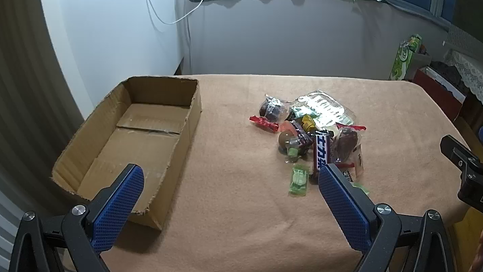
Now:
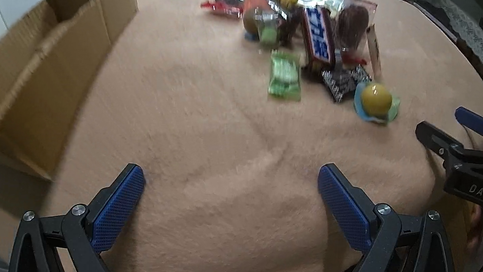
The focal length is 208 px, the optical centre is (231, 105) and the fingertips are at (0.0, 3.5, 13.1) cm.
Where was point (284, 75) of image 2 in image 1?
[298, 181]
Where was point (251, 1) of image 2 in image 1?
[284, 126]
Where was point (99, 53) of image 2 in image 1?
[184, 152]
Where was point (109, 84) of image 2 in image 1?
[196, 175]
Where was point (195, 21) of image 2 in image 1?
[246, 131]
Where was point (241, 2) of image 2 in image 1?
[278, 120]
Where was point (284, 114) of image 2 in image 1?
[295, 203]
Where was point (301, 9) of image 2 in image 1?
[314, 136]
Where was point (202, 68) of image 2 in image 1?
[253, 173]
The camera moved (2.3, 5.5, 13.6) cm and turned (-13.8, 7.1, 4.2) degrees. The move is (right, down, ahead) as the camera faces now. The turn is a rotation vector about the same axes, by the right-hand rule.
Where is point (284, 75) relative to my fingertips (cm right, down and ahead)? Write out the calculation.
Match in image 1: (298, 181)
Lens distortion: too large to triangulate
Depth by eye ≈ 15.5 cm
Right of the camera = (x − centre x) × depth / focal length = (284 − 231) × 15.5 / 208 = 3.9 cm
Down from the camera = (y − centre y) × depth / focal length = (75 − 105) × 15.5 / 208 = -2.2 cm
Offset = (right, down, depth) − fingertips = (3.9, -2.2, 15.5) − (0.0, 3.5, 13.1) = (3.9, -5.7, 2.4) cm
Between the fingers? no
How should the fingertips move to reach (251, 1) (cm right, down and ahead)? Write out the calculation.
Match in image 1: (284, 126)
Lens distortion: too large to triangulate
Depth by eye ≈ 18.9 cm
Right of the camera ≈ 2.0 cm
Down from the camera ≈ -10.3 cm
Offset = (right, down, depth) − fingertips = (2.0, -10.3, 18.9) − (0.0, 3.5, 13.1) = (2.0, -13.8, 5.8) cm
Between the fingers? no
